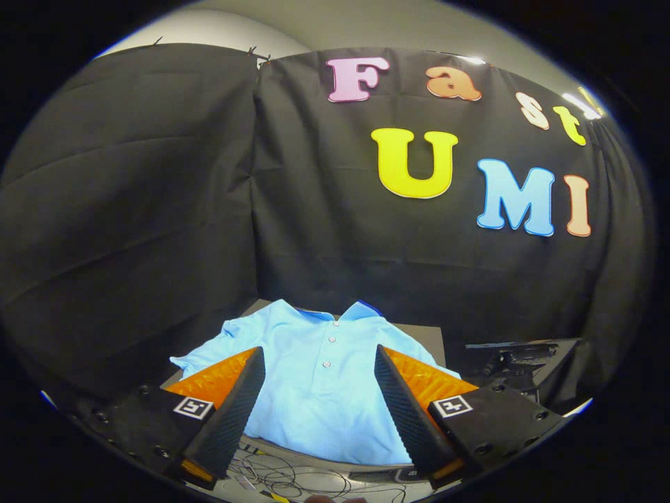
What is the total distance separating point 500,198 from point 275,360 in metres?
0.896

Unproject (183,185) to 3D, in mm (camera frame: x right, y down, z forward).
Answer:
(-497, -259, 607)

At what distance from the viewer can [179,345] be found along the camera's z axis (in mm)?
650

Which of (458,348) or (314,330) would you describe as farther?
(458,348)

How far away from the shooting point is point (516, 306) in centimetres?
71.6

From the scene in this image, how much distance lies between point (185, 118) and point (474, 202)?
1.085 meters

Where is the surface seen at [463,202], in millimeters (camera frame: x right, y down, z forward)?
(475, -209, 732)

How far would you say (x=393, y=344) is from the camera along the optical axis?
0.951ft

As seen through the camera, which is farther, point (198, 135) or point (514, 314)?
point (514, 314)

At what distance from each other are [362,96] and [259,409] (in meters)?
1.068

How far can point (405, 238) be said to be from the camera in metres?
0.828

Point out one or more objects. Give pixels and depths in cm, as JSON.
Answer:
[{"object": "light blue buttoned polo shirt", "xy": [324, 391], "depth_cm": 20.7}]

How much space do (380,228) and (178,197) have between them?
725 mm

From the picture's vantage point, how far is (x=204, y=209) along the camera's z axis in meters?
0.694

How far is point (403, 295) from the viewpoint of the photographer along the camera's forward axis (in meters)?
0.878

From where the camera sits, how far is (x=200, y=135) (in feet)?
1.981

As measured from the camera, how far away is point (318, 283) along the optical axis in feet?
3.045

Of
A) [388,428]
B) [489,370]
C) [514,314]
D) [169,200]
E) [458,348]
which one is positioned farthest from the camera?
[458,348]
